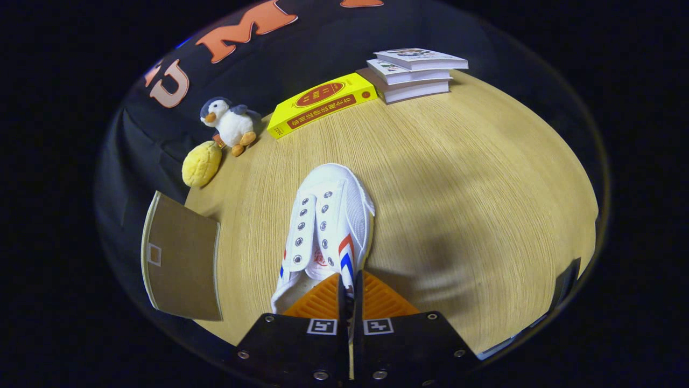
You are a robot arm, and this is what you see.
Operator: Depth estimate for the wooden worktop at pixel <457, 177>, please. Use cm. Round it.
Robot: 19
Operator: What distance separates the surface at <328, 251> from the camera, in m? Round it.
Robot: 0.15
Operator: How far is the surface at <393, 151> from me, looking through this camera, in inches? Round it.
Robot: 9
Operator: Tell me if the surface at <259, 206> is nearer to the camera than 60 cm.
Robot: yep
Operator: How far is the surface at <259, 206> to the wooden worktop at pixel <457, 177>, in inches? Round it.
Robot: 12
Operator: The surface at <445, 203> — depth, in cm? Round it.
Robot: 18
